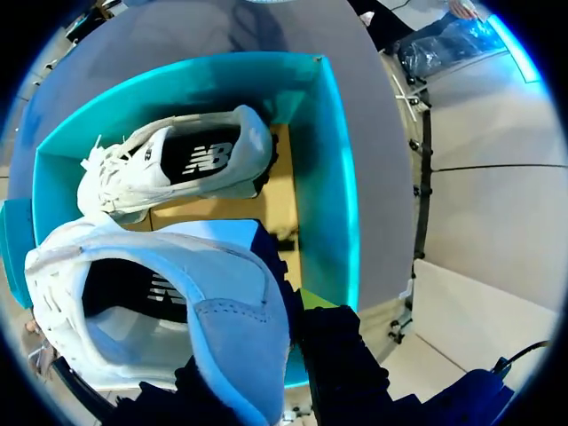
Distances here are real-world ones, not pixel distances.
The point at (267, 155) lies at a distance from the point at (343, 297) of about 14 centimeters.
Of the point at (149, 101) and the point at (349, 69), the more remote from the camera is the point at (349, 69).
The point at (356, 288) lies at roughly 13 centimeters from the camera.
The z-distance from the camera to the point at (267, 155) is 16 centimeters.
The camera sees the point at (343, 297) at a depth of 14 centimeters.
